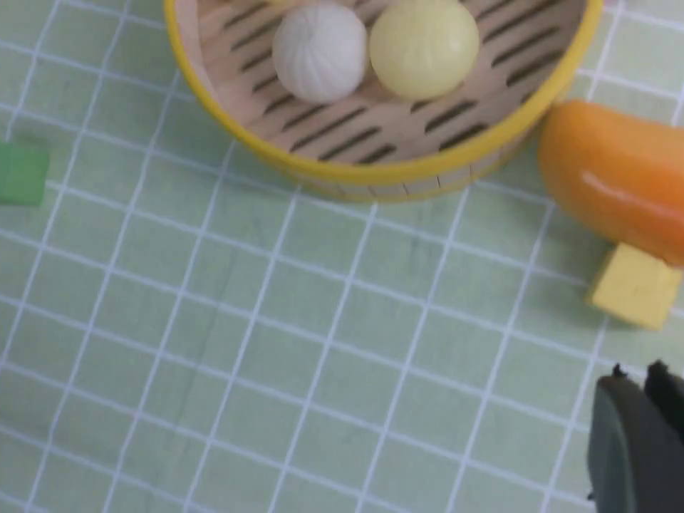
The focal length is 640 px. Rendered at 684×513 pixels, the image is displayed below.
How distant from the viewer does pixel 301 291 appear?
388mm

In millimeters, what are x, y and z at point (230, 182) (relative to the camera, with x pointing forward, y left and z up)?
(405, 69, 46)

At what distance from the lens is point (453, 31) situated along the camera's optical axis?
1.043 feet

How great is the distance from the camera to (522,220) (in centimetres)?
36.2

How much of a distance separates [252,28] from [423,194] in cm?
13.5

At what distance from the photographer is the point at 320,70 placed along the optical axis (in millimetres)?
331

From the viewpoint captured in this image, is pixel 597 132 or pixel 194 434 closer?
pixel 597 132

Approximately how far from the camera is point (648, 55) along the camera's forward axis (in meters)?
0.356

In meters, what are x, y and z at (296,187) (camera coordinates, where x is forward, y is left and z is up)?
(0.395, 0.027, 0.042)

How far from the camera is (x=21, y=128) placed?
44.4cm

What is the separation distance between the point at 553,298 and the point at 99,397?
0.283m

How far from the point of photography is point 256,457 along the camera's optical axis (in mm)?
385

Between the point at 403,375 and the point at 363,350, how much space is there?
0.027 meters

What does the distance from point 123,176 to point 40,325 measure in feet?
0.359

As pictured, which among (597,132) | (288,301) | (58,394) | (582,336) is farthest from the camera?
(58,394)

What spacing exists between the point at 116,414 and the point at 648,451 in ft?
1.237

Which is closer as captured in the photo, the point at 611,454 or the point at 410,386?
the point at 611,454

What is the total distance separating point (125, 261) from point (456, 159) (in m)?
0.225

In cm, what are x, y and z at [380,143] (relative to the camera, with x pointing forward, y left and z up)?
(34.8, -2.1, 6.1)

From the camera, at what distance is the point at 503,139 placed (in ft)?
0.996

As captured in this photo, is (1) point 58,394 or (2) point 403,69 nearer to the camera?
(2) point 403,69

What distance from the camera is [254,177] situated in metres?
0.402

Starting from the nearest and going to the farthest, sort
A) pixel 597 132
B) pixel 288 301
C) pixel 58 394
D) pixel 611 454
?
pixel 611 454, pixel 597 132, pixel 288 301, pixel 58 394
